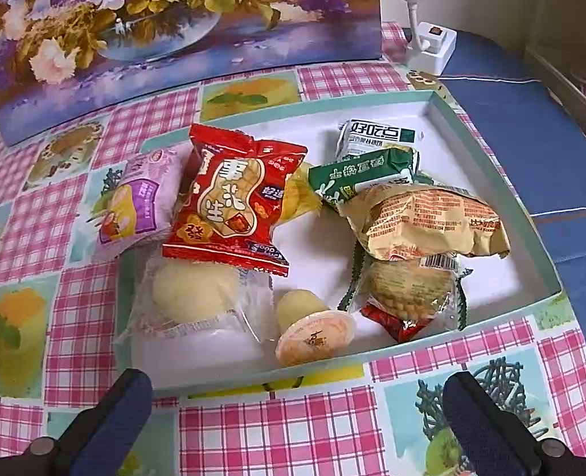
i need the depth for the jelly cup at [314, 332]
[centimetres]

18.2 centimetres.

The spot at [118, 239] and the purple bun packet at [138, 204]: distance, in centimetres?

2.7 centimetres.

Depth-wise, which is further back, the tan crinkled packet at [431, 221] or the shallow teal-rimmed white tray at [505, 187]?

The shallow teal-rimmed white tray.

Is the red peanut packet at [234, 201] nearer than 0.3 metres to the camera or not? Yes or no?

Yes.

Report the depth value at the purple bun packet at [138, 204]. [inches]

8.3 inches.

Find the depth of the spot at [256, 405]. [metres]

0.193 metres.

